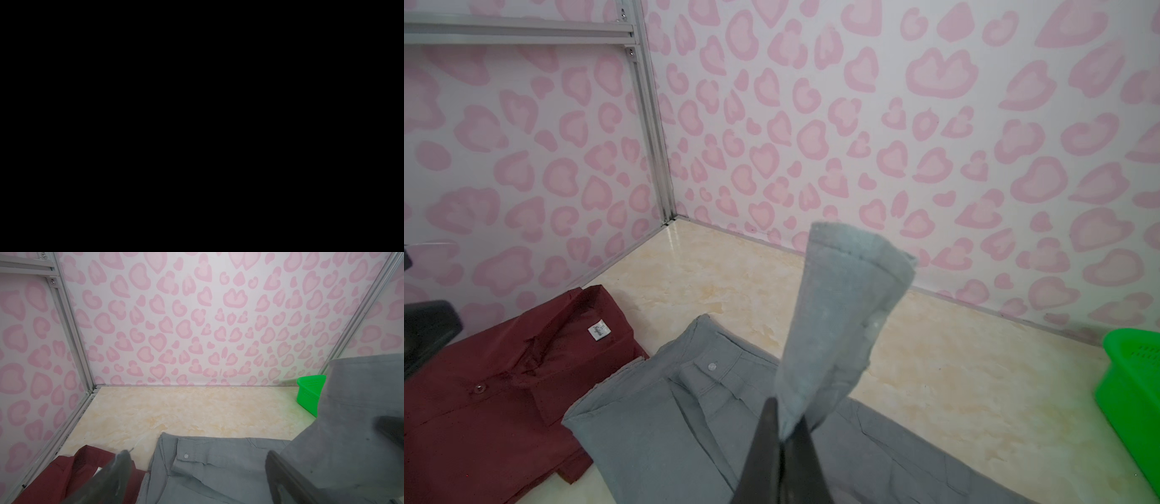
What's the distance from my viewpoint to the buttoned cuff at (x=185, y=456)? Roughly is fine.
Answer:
384 millimetres
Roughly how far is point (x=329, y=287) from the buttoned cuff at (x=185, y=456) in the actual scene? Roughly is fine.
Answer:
825 millimetres
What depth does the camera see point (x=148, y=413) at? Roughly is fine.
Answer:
520 millimetres
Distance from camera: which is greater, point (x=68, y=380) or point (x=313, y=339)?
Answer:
point (x=313, y=339)
